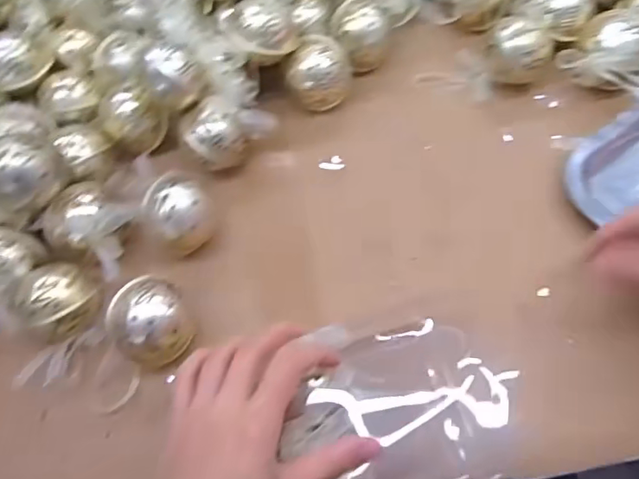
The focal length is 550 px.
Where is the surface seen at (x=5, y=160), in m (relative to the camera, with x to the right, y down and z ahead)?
(-0.217, -0.055, 0.380)

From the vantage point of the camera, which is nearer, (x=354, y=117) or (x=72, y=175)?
(x=72, y=175)

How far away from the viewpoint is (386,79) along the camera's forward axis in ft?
1.654

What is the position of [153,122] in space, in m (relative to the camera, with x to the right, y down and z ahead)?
(-0.141, -0.100, 0.468)

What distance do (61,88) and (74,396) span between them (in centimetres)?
25.5

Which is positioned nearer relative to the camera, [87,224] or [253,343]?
[253,343]

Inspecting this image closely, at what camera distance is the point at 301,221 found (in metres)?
0.444

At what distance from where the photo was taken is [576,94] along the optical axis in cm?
47.3

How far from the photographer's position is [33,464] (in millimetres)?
388

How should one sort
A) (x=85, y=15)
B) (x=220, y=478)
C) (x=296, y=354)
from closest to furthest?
(x=220, y=478) < (x=296, y=354) < (x=85, y=15)

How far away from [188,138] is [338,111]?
0.138 m

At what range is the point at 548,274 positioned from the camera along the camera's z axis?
0.406 meters

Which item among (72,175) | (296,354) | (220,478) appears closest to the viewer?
(220,478)

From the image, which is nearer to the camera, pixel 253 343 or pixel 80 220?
pixel 253 343

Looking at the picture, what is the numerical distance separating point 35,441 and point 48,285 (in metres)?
0.115

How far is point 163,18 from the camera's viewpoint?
47.0cm

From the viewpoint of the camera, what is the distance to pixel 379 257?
16.84 inches

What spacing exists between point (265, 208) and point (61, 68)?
232mm

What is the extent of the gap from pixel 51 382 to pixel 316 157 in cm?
26.7

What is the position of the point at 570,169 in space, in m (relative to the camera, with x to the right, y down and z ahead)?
(0.191, -0.054, 0.418)

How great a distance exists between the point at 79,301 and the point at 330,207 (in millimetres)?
202

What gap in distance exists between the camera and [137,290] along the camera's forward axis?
1.224 feet

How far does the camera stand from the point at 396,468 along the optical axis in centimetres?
33.4
